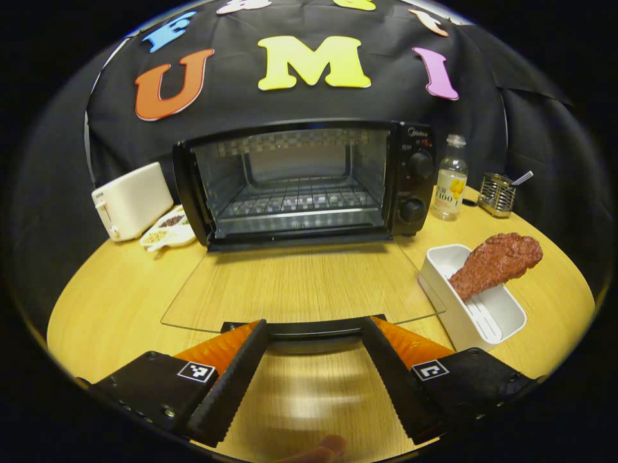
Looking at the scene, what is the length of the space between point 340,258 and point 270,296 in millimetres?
110

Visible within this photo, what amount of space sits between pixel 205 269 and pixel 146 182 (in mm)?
348

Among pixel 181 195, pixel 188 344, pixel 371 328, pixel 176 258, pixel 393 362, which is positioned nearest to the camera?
pixel 393 362

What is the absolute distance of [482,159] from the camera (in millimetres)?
582

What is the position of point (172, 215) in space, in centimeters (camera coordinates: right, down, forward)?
(-33.5, -4.6, 42.5)

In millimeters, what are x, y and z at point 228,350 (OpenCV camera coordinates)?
(-47, 77, 93)

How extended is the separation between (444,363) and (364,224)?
0.782 ft

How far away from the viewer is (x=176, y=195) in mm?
559

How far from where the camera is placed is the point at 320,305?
0.207 m

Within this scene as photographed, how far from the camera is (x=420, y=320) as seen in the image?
6.64 inches

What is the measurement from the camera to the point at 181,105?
0.421 meters

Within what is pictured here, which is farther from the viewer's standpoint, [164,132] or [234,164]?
[164,132]

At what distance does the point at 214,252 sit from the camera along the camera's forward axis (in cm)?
28.7

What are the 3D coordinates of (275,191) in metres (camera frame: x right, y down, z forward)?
(-0.066, -0.091, 0.399)

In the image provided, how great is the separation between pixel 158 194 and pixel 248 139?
1.333 ft

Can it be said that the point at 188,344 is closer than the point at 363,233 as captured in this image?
Yes

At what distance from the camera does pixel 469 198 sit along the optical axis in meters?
0.428

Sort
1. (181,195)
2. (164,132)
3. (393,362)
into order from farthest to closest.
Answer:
(164,132)
(181,195)
(393,362)

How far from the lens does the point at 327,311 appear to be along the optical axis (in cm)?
19.9

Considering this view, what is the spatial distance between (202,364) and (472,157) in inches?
38.02

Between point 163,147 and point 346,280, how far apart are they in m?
0.671

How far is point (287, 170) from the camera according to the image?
0.461 metres
